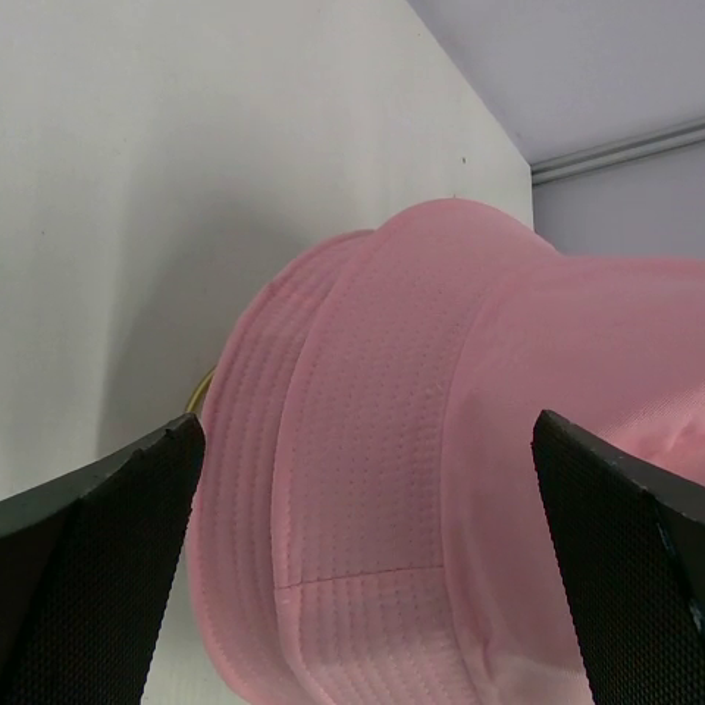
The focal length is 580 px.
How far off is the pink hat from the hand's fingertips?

roughly 5.2 cm

